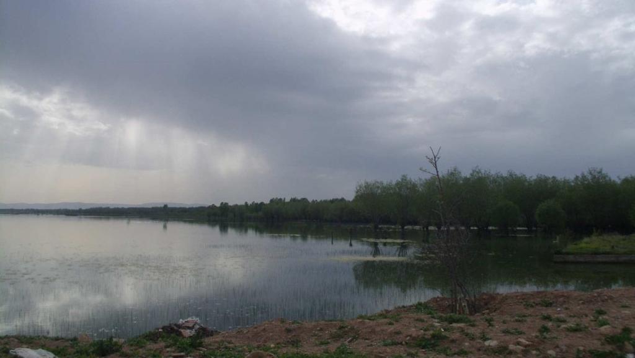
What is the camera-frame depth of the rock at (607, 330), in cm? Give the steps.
Edges: (597, 329), (615, 329)
Physical span across the view ≈ 33.6 cm
Span in the image = 615 − 597 = 18 px
Focal length ≈ 440 px
Distance from the camera = focal length × physical span ÷ span in the image = 440 × 33.6 ÷ 18 = 821.3 cm
